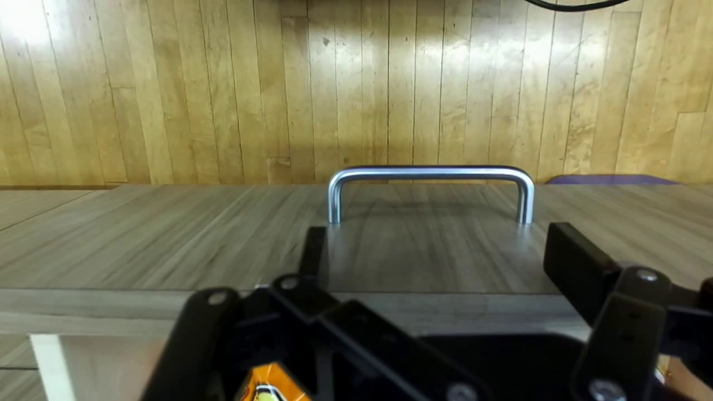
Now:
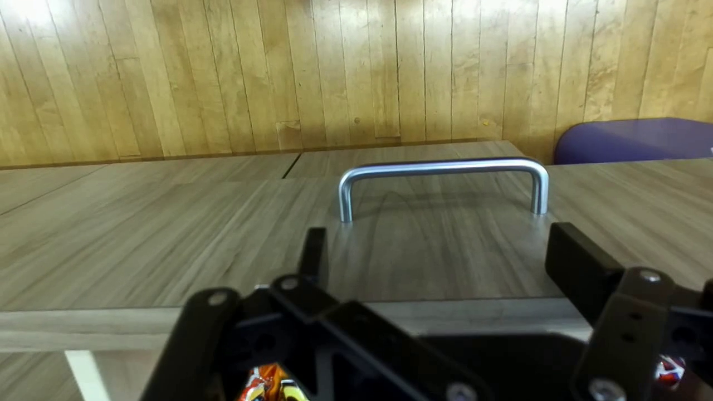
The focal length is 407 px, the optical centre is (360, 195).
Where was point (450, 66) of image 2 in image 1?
[439, 114]
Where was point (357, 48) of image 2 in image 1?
[350, 92]
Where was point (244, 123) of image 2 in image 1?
[235, 156]
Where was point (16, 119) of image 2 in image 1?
[3, 139]
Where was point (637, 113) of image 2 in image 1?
[613, 169]
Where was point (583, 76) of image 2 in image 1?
[563, 131]
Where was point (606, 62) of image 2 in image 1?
[585, 120]
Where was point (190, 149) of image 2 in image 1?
[179, 179]
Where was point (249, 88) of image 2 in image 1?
[242, 123]
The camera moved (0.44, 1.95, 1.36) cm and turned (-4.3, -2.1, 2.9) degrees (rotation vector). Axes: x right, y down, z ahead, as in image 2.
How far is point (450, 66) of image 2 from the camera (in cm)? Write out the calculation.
Match in image 1: (439, 114)
Lens distortion: small
Without the rotation = (439, 114) rotated by (4.3, 2.1, -2.9) degrees = (451, 77)
Parallax in y = 77 - 66 = 11 px
Pixels from centre = 77 - 195 = -118 px
Depth = (focal length · move down - pixels from centre · move ahead) / parallax = (407 · 1.95 - (-118) · 1.36) / 11 = (793.65 - (-160.48)) / 11 = 954.13 / 11 = 86.7 cm
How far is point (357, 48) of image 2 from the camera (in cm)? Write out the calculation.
Match in image 1: (350, 92)
Lens distortion: small
Without the rotation = (350, 92) rotated by (4.3, 2.1, -2.9) degrees = (359, 59)
Parallax in y = 59 - 48 = 11 px
Pixels from centre = 59 - 195 = -136 px
Depth = (focal length · move down - pixels from centre · move ahead) / parallax = (407 · 1.95 - (-136) · 1.36) / 11 = (793.65 - (-184.96)) / 11 = 978.61 / 11 = 89.0 cm
